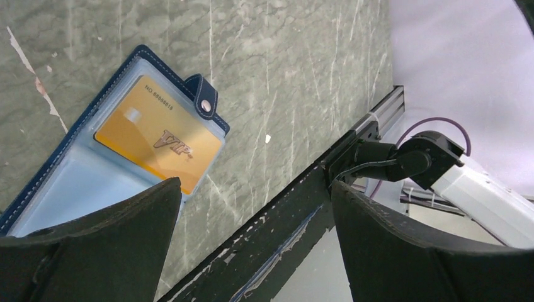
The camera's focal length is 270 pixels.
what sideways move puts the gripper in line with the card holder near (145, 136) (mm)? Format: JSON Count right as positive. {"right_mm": -80}
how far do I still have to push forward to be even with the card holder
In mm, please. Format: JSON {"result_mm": 49}
